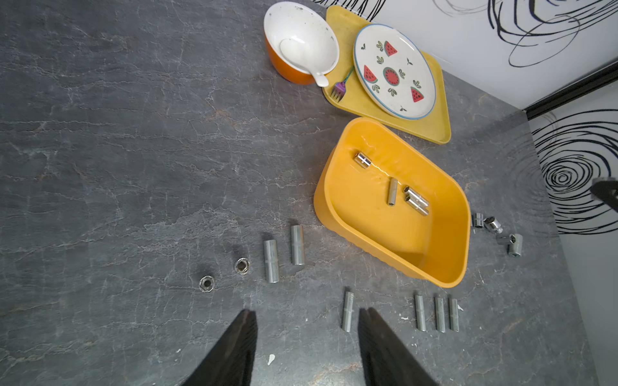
For alignment with the spoon at 293,49, what lateral step should the arm take, in millimetres?
Left 23 mm

For alignment with the fork at 338,93, what lateral step should the arm take, in millimetres?
Right 55 mm

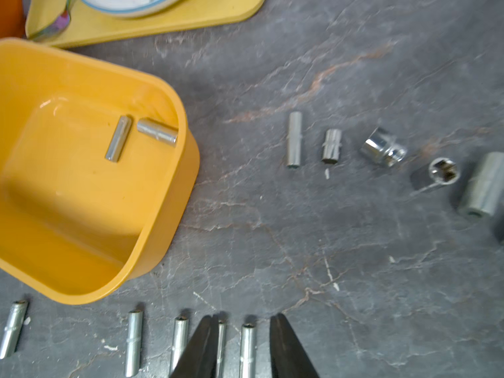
For alignment with the deep yellow-orange tub at 73,219, what lateral step should the arm take, in millimetres?
Left 177 mm

For alignment with the long steel socket at 18,309, what lateral step should the arm take, in millimetres?
Left 219 mm

